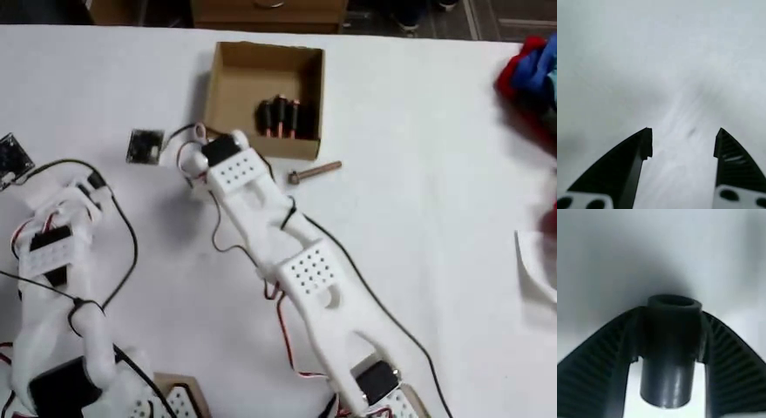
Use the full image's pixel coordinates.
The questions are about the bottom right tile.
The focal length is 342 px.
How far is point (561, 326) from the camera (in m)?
0.15
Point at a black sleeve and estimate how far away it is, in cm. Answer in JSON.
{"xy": [671, 352], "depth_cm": 12.9}
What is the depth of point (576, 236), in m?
0.14
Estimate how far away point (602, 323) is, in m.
0.15
